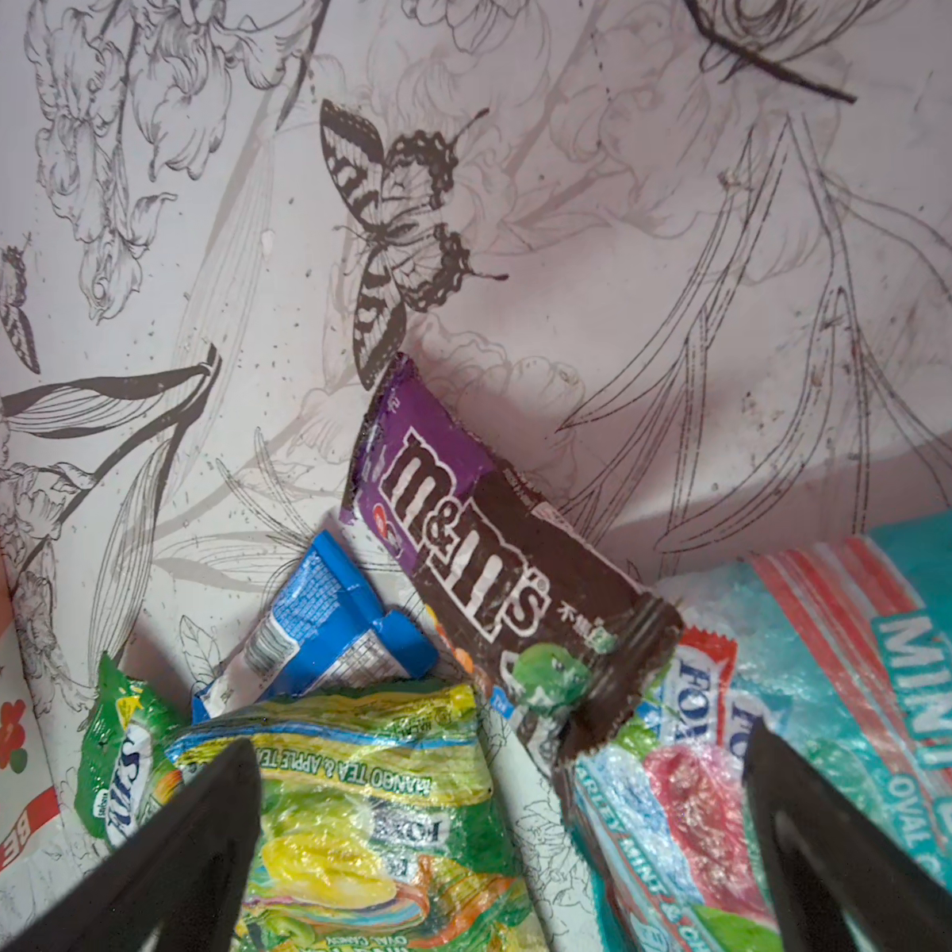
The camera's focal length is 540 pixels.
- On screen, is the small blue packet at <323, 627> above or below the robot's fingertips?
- Above.
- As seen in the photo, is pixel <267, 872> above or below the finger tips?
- Below.
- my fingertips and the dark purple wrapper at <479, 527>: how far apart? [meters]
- Approximately 0.059 meters.
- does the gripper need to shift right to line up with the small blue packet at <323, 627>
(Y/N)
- N.
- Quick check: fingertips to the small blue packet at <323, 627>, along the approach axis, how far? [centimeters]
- Approximately 9.7 centimeters.
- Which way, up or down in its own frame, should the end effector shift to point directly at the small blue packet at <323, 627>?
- Down.
